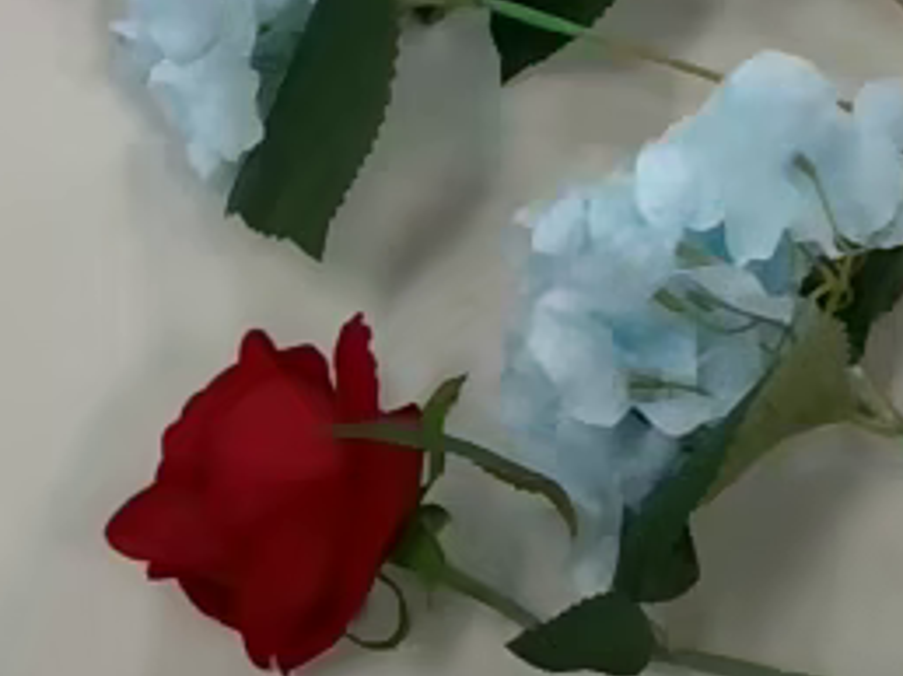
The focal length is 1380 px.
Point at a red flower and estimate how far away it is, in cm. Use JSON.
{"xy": [257, 499], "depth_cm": 33.5}
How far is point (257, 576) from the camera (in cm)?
33.8
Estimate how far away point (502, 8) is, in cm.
45.2
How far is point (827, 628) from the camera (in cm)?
41.3
